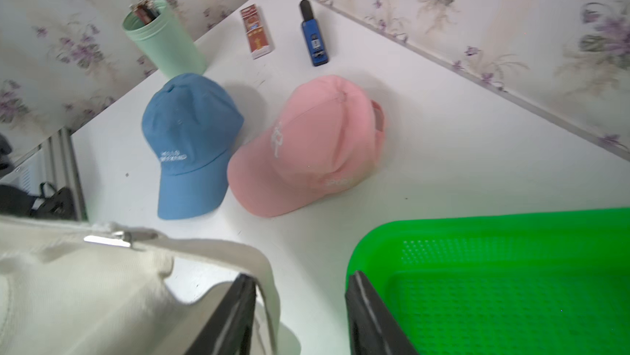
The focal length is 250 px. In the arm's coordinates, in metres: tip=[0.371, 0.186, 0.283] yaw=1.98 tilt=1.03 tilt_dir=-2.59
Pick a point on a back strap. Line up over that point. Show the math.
Back strap: at (266, 268)
Spot straight below the gripper: (345, 299)
Error right in the picture ≈ -0.017 m
Error up in the picture ≈ 0.007 m
Picture right, in the arm's axes = (cos(yaw), sin(yaw)) = (cos(1.98), sin(1.98)) = (-0.398, 0.917)
Picture up, in the arm's axes = (-sin(yaw), cos(yaw)) = (-0.917, -0.398)
Move = error right × picture right + error up × picture up = -0.017 × (-0.398, 0.917) + 0.007 × (-0.917, -0.398) = (0.000, -0.018) m
Goal = tip + move = (0.371, 0.186) + (0.000, -0.018) = (0.371, 0.168) m
Length of the move = √(0.000² + (-0.018)²) = 0.018 m
Lined up already (within 0.02 m)? 0.018 < 0.02, so yes
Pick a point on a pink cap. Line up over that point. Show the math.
Pink cap: at (308, 150)
Spot straight below the gripper: (345, 299)
Error right in the picture ≈ -0.031 m
Error up in the picture ≈ 0.169 m
Picture right, in the arm's axes = (cos(yaw), sin(yaw)) = (cos(1.98), sin(1.98)) = (-0.398, 0.917)
Picture up, in the arm's axes = (-sin(yaw), cos(yaw)) = (-0.917, -0.398)
Move = error right × picture right + error up × picture up = -0.031 × (-0.398, 0.917) + 0.169 × (-0.917, -0.398) = (-0.143, -0.096) m
Goal = tip + move = (0.371, 0.186) + (-0.143, -0.096) = (0.228, 0.090) m
Length of the move = √((-0.143)² + (-0.096)²) = 0.172 m
Lined up already (within 0.02 m)? 0.172 ≥ 0.02, so no
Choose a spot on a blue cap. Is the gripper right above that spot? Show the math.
Blue cap: at (187, 138)
Spot straight below the gripper: (345, 299)
Error right in the picture ≈ -0.238 m
Error up in the picture ≈ 0.215 m
Picture right, in the arm's axes = (cos(yaw), sin(yaw)) = (cos(1.98), sin(1.98)) = (-0.398, 0.917)
Picture up, in the arm's axes = (-sin(yaw), cos(yaw)) = (-0.917, -0.398)
Move = error right × picture right + error up × picture up = -0.238 × (-0.398, 0.917) + 0.215 × (-0.917, -0.398) = (-0.102, -0.304) m
Goal = tip + move = (0.371, 0.186) + (-0.102, -0.304) = (0.269, -0.118) m
Length of the move = √((-0.102)² + (-0.304)²) = 0.321 m
Lined up (within 0.02 m)? 0.321 ≥ 0.02, so no
